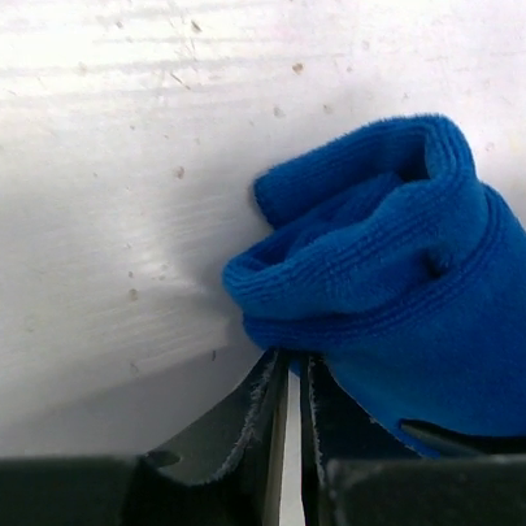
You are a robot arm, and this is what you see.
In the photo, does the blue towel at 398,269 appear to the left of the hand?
no
